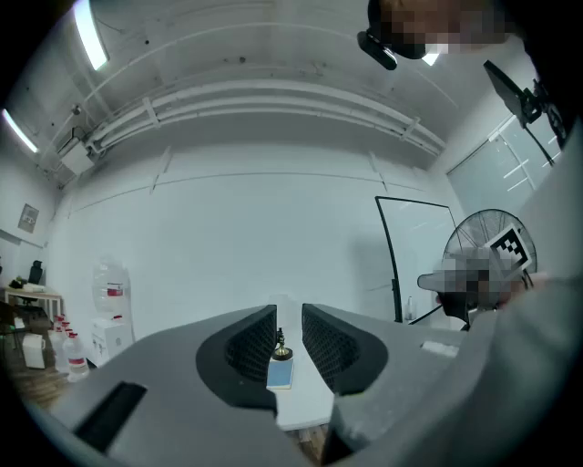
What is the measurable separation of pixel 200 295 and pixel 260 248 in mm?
576

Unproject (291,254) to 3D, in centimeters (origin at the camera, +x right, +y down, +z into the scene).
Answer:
(-0.4, 15.9, 103.0)

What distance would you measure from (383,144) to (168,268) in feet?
10.600

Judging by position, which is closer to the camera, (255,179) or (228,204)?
(228,204)

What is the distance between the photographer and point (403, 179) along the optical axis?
4.963 feet

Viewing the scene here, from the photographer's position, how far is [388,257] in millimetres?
1079

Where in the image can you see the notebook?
[281,373]

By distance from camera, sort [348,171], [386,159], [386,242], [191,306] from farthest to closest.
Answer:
[386,159] > [348,171] > [386,242] > [191,306]

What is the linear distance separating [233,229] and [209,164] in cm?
89.2

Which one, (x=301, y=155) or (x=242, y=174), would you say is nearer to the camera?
(x=242, y=174)

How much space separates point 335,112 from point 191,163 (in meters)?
1.776

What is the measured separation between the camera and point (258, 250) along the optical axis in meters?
1.019

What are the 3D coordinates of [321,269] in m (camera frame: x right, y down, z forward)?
(0.222, 0.275, 1.003)

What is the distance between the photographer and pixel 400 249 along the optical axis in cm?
78.0

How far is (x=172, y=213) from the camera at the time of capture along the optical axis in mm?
1068

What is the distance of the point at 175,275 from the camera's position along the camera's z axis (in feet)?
2.886

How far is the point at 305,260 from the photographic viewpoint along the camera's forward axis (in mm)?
1021

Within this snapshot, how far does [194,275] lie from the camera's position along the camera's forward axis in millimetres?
901
